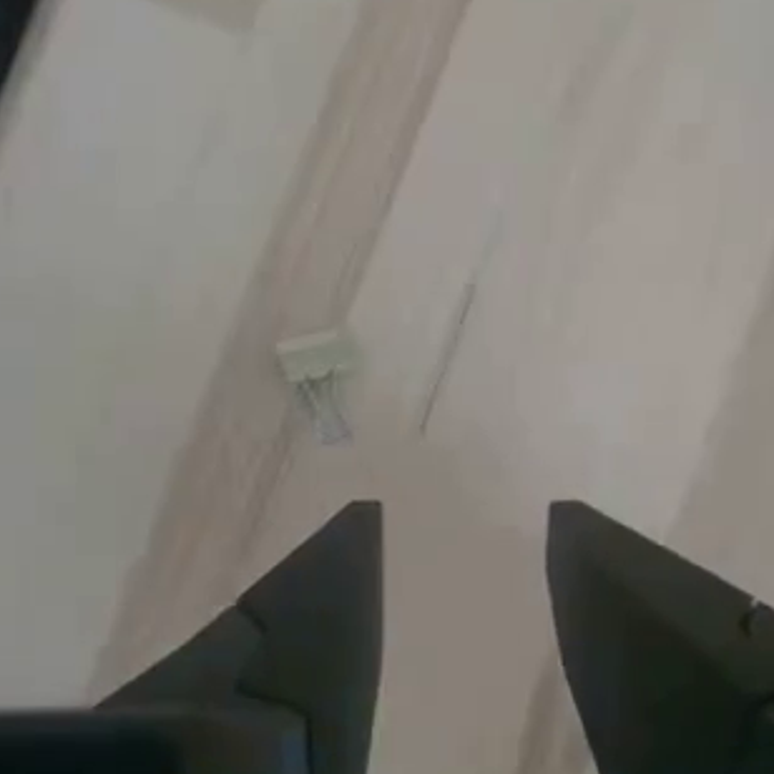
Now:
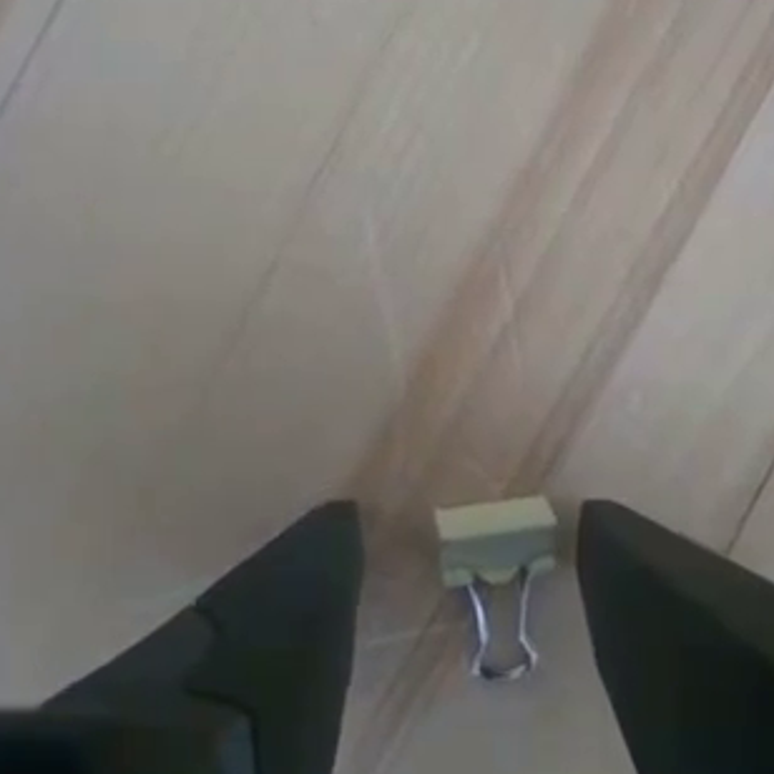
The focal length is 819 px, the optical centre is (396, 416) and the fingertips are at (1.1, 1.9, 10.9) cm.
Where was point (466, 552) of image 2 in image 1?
[298, 363]
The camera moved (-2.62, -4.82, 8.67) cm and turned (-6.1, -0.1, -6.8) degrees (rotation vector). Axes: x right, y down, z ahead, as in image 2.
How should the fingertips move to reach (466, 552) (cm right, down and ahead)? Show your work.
Match in image 1: (298, 363)
Lens distortion: small
Corrected for the turn = (298, 363) rotated by (6.1, 0.1, 6.8) degrees = (310, 263)
Disparity in y = 263 − 552 = -289 px
Pixels from centre = 263 − 416 = -153 px
Depth = (focal length × move down − pixels from centre × move ahead) / disparity = (819 × (-4.82) − (-153) × 8.67) / (-289) = (-3947.58 − (-1326.51)) / (-289) = -2621.07 / (-289) = 9.1 cm
Right of the camera = (x − centre x) × depth / focal length = (466 − 396) × 9.1 / 819 = 0.8 cm
Down from the camera = (y − centre y) × depth / focal length = (552 − 416) × 9.1 / 819 = 1.5 cm
Offset = (right, down, depth) − fingertips = (0.8, 1.5, 9.1) − (1.1, 1.9, 10.9) = (-0.3, -0.4, -1.8) cm
Between the fingers? yes
